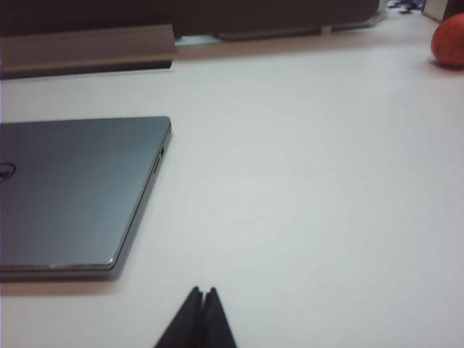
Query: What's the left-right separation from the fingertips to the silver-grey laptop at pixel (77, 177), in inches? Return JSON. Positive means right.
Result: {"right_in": -6.0}
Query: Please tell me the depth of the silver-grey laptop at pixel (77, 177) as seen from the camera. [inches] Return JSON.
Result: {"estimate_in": 12.8}
